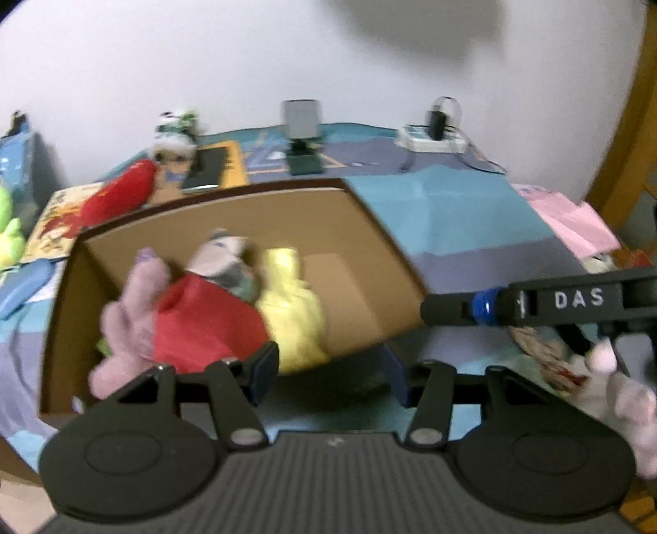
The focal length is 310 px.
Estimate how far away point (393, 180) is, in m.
0.543
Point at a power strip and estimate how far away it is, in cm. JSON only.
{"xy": [430, 143], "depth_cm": 64.0}
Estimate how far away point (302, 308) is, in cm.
28.4
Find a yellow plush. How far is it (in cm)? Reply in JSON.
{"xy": [291, 312], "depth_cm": 27.6}
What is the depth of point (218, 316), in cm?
23.4
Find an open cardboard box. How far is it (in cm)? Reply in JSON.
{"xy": [230, 213], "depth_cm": 31.9}
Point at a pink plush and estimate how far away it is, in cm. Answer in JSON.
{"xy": [131, 312], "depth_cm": 22.9}
